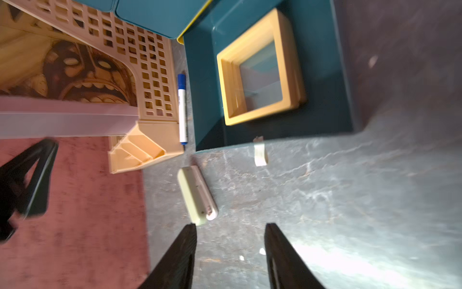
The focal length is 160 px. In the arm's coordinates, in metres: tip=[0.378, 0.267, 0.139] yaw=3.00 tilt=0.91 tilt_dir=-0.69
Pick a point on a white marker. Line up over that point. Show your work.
White marker: at (182, 77)
Going straight down, the gripper lands at: (312, 188)
Offset right in the image ≈ -0.264 m
Offset up in the image ≈ 0.170 m
Image right, in the arm's axes = (cos(yaw), sin(yaw)) = (cos(3.00), sin(3.00)) = (-0.990, 0.141)
Image up, in the arm's axes = (-sin(yaw), cos(yaw)) = (-0.141, -0.990)
Move = offset right × image right + offset up × image up = -0.264 × (-0.990, 0.141) + 0.170 × (-0.141, -0.990) = (0.237, -0.206) m
Target = tip + move = (0.378, 0.267) + (0.237, -0.206) = (0.615, 0.061) m
Distance to move = √(0.237² + (-0.206)²) = 0.314 m
Already lined up (within 0.02 m)? 0.314 ≥ 0.02, so no
